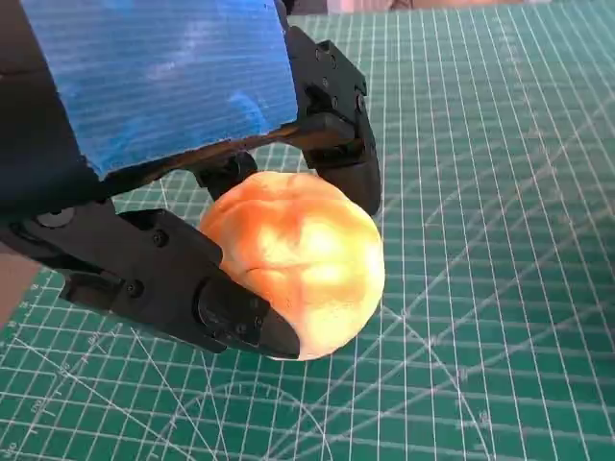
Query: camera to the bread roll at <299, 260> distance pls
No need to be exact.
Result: Maybe 12 cm.
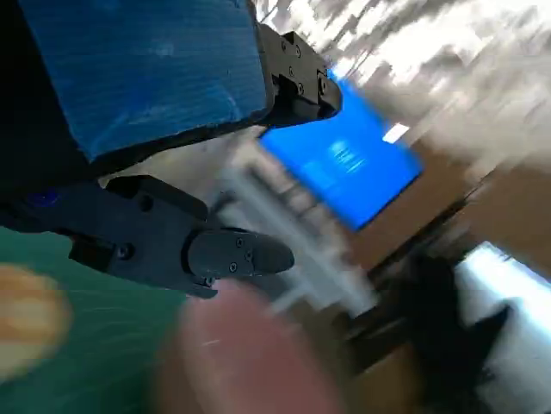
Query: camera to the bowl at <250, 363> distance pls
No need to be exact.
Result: Maybe 39 cm.
